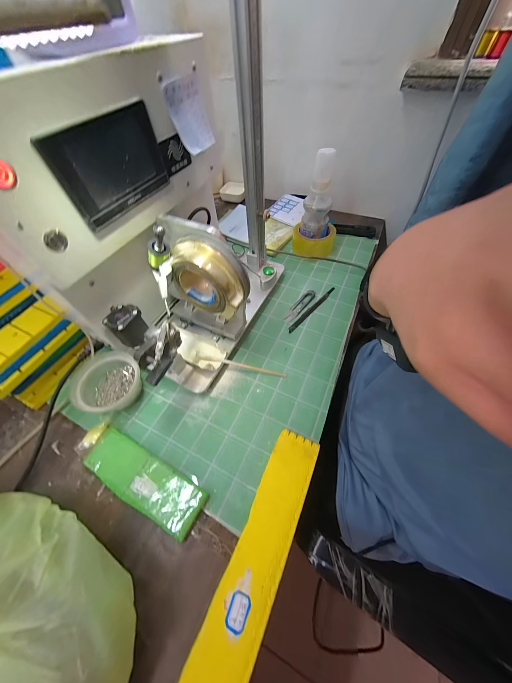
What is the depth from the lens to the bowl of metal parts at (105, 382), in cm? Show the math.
Edge pixels: (70, 385), (142, 385)
Physical size parallel to the image plane ≈ 11.9 cm
Size in the image = 142 - 70 = 72 px
Focal length ≈ 230 px
Depth = focal length * physical size / size in the image = 230 * 11.9 / 72 = 38.0 cm
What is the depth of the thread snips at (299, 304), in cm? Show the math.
Edge pixels: (313, 290), (285, 321)
Physical size parallel to the image plane ≈ 8.9 cm
Size in the image = sqrt((313 - 285)^2 + (321 - 290)^2) = 42 px
Depth = focal length * physical size / size in the image = 230 * 8.9 / 42 = 48.7 cm
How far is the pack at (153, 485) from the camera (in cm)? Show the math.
Edge pixels: (92, 445), (196, 520)
Physical size parallel to the image plane ≈ 17.5 cm
Size in the image = sqrt((196 - 92)^2 + (520 - 445)^2) = 128 px
Depth = focal length * physical size / size in the image = 230 * 17.5 / 128 = 31.4 cm
